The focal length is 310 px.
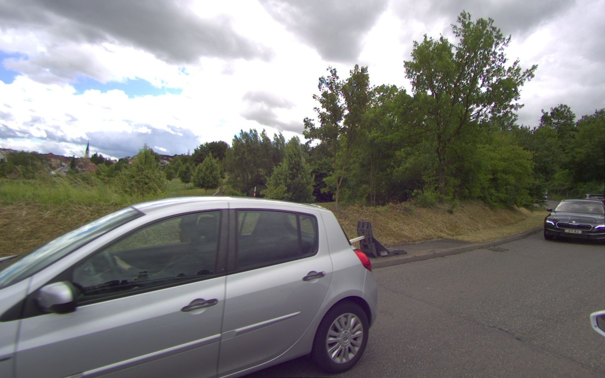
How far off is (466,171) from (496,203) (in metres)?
2.41

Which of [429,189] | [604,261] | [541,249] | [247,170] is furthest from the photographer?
[247,170]

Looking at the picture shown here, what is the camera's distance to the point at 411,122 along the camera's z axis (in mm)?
14519

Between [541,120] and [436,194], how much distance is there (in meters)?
73.8

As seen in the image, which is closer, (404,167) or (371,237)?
(371,237)

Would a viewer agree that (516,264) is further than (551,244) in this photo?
No

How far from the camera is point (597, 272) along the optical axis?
625 cm

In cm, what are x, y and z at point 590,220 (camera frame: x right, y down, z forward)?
(987, 99, 1074)

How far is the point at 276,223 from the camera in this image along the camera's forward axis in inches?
117

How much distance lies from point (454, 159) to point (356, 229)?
1590cm

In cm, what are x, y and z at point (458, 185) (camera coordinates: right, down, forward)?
(822, -32, 1657)

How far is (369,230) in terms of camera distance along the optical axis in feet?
9.90

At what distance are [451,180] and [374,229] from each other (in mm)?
14189

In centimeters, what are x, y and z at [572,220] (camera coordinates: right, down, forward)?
(945, 97, 1096)

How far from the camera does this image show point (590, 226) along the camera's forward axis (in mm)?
10777

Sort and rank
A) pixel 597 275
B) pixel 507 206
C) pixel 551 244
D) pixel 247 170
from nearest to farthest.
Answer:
pixel 597 275, pixel 551 244, pixel 507 206, pixel 247 170

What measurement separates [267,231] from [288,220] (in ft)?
0.71

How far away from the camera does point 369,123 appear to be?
11.4 m

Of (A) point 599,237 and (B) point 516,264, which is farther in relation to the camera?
(A) point 599,237

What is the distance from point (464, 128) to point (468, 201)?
12.8 feet

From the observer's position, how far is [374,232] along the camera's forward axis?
3087mm

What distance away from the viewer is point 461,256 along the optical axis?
7.68m

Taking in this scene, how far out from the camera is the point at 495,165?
17262 millimetres
